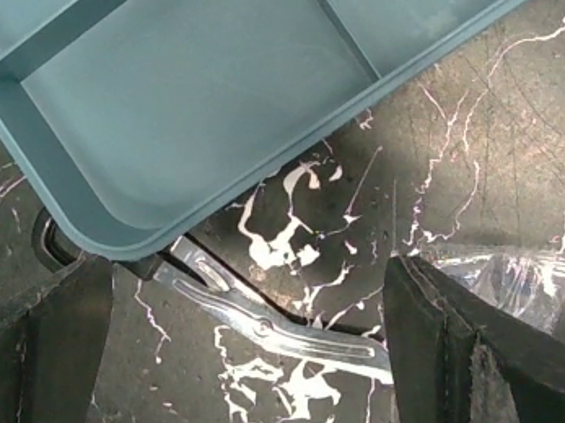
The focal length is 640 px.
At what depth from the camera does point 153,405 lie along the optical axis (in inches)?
9.60

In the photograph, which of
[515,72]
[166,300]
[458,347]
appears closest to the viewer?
[458,347]

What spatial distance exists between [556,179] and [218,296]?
4.81 inches

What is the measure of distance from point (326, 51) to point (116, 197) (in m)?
0.089

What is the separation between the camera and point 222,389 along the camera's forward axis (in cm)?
24.0

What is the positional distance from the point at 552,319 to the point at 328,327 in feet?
0.254

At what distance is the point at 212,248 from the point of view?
23.2 cm

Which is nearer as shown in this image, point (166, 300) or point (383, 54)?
point (383, 54)

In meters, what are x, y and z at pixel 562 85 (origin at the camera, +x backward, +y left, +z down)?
(-0.209, -0.092, -0.041)

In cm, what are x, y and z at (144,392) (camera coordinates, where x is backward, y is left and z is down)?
(-24.4, 5.2, 6.9)

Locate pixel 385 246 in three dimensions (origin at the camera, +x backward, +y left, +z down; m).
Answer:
(-0.224, -0.036, 0.012)

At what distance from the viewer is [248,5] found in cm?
21.3

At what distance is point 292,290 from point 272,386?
1.47 inches

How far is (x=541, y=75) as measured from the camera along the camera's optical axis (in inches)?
8.22

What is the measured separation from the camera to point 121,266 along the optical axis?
232mm

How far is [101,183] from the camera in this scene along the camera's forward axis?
0.741 ft

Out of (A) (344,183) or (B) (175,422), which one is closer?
(A) (344,183)

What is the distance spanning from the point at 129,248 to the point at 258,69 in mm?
73

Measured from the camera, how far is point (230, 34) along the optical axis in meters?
0.215

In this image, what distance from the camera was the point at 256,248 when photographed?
9.04 inches

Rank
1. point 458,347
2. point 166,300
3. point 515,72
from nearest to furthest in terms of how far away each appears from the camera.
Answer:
point 458,347 < point 515,72 < point 166,300

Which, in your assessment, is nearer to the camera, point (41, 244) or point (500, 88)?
point (500, 88)
